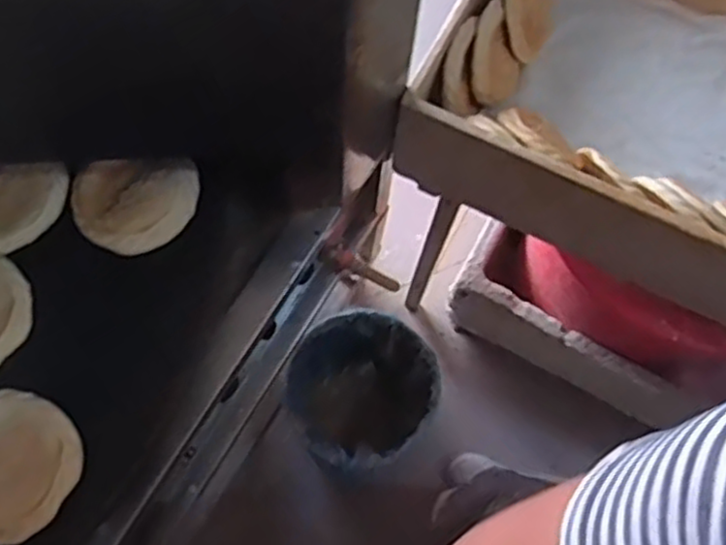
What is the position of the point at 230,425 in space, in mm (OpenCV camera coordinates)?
(-188, 215, 1036)

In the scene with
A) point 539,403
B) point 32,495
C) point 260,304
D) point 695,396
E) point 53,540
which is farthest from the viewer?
point 539,403

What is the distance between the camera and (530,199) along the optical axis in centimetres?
91.5

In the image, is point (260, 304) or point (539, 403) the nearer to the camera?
point (260, 304)

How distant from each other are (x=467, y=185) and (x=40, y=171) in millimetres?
514

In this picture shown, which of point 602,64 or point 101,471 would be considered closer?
point 101,471

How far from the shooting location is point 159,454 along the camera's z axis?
785 mm

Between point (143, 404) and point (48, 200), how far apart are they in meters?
0.242

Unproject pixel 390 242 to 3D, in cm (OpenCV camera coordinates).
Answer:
(5.7, -6.3, 157.3)

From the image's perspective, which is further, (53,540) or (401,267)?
(401,267)

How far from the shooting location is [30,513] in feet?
2.185

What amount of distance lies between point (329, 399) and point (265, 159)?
2.050ft

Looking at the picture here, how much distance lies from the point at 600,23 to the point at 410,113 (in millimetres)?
376

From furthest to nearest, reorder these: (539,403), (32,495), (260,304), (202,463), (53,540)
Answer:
(539,403) → (202,463) → (260,304) → (53,540) → (32,495)

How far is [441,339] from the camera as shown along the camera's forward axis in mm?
1511

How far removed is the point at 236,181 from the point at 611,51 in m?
0.567

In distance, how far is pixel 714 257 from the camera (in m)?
0.835

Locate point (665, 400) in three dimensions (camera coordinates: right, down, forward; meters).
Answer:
(0.501, 0.212, 1.245)

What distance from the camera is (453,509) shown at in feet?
2.838

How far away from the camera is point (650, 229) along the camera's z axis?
84.3 cm

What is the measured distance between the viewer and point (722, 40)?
106.1 centimetres

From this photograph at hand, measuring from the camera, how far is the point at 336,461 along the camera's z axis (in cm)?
115.0

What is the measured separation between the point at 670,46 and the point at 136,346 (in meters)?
0.845
